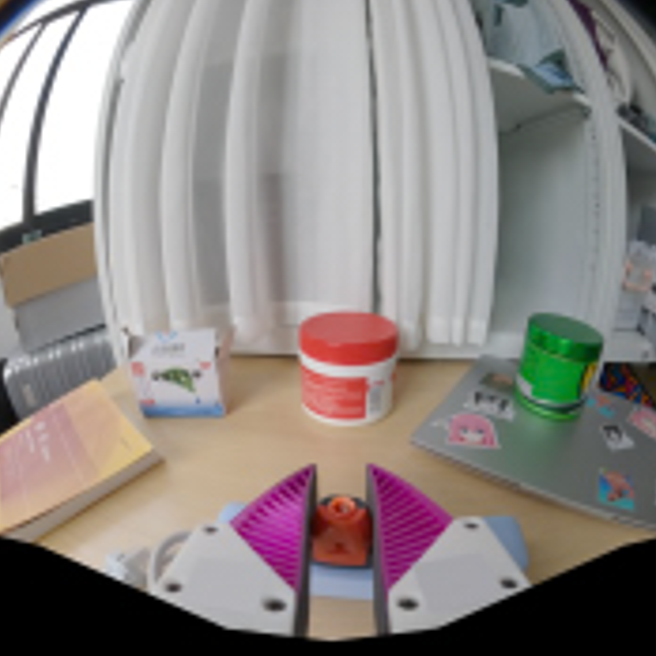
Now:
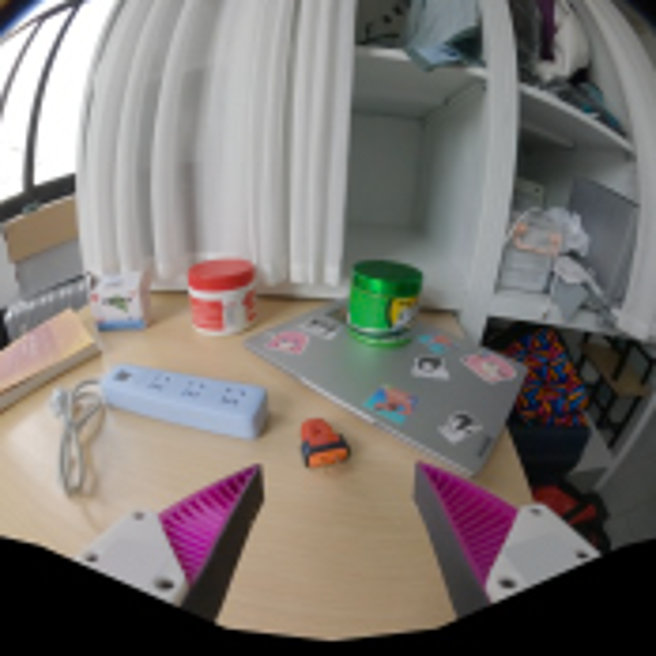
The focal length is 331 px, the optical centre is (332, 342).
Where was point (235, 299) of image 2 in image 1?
[383, 375]
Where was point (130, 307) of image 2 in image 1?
[198, 384]
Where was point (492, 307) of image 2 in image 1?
[609, 352]
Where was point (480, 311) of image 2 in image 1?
hidden
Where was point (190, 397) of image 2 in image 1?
hidden
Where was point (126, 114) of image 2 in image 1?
[178, 99]
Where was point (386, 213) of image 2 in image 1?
hidden
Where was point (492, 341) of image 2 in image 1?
hidden
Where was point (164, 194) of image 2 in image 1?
[243, 214]
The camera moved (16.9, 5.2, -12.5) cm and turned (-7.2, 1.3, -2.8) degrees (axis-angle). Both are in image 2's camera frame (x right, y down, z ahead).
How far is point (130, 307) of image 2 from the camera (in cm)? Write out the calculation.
In image 1: (198, 384)
Lens distortion: too large to triangulate
Depth ≈ 43.5 cm
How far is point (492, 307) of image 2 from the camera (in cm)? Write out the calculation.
In image 1: (609, 352)
Lens distortion: too large to triangulate
Depth ≈ 53.5 cm
